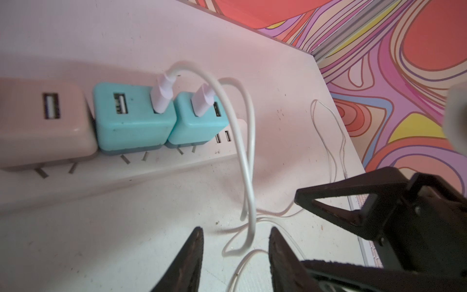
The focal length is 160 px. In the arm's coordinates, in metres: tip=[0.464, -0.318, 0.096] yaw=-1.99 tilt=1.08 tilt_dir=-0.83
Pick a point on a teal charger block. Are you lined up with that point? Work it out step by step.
Teal charger block: pixel (137, 131)
Spot straight below the gripper: (186, 234)
Error right in the picture: about -0.061 m
Error up in the picture: about 0.052 m
Picture right, in the arm's axes = (cos(yaw), sin(yaw)) = (cos(-1.99), sin(-1.99)) = (-0.407, -0.913)
Picture up, in the arm's axes = (-sin(yaw), cos(yaw)) = (0.913, -0.407)
Move = error right * picture right + error up * picture up = -0.061 * (-0.407, -0.913) + 0.052 * (0.913, -0.407) = (0.072, 0.035) m
New position = tip + move = (0.464, -0.318) + (0.072, 0.035) = (0.536, -0.283) m
Length of the move = sqrt(0.072^2 + 0.035^2) = 0.080 m
Lined up (within 0.02 m)? 0.080 >= 0.02, so no
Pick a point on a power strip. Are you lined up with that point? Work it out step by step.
Power strip: pixel (47, 186)
Spot straight below the gripper: (186, 234)
Error right in the picture: about -0.095 m
Error up in the picture: about 0.024 m
Picture right, in the arm's axes = (cos(yaw), sin(yaw)) = (cos(-1.99), sin(-1.99)) = (-0.407, -0.913)
Picture up, in the arm's axes = (-sin(yaw), cos(yaw)) = (0.913, -0.407)
Move = error right * picture right + error up * picture up = -0.095 * (-0.407, -0.913) + 0.024 * (0.913, -0.407) = (0.061, 0.077) m
New position = tip + move = (0.464, -0.318) + (0.061, 0.077) = (0.525, -0.241) m
Length of the move = sqrt(0.061^2 + 0.077^2) = 0.098 m
Lined up (within 0.02 m)? 0.098 >= 0.02, so no
